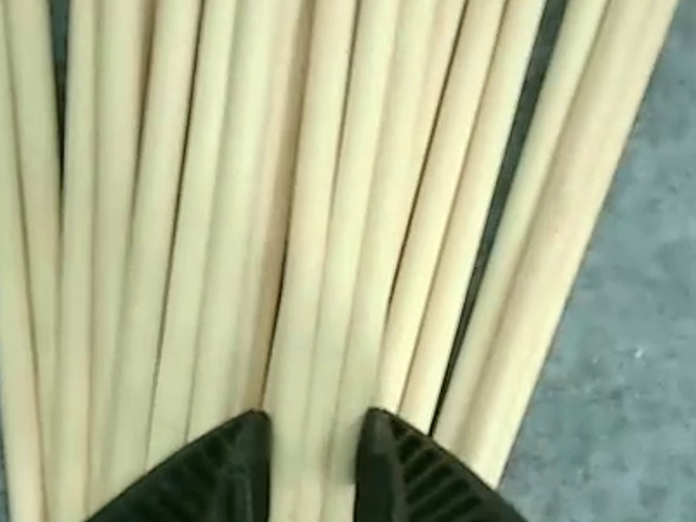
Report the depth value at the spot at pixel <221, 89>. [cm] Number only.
11.6
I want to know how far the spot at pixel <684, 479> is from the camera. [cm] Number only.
13.5
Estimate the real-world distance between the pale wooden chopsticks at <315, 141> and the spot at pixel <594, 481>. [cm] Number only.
7.5
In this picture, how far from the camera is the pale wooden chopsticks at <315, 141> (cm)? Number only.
11.5
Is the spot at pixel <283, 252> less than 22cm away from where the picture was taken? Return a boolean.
True
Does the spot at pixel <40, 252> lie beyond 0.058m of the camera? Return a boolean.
True
